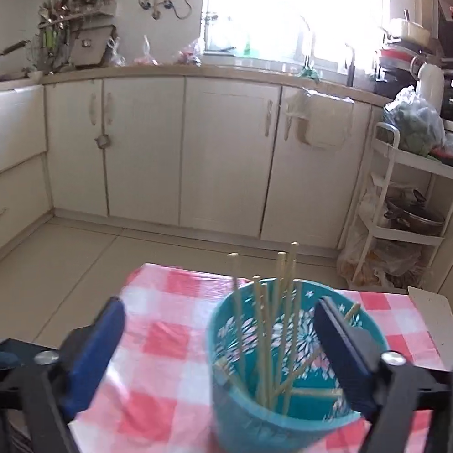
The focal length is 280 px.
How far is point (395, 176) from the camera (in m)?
0.98
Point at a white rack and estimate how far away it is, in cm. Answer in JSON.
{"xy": [408, 235], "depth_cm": 85.7}
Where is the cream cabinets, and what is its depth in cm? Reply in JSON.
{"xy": [219, 158], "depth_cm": 111.8}
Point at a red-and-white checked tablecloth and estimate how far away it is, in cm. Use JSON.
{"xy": [164, 431], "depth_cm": 22.8}
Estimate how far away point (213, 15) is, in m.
1.31
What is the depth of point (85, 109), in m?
1.08
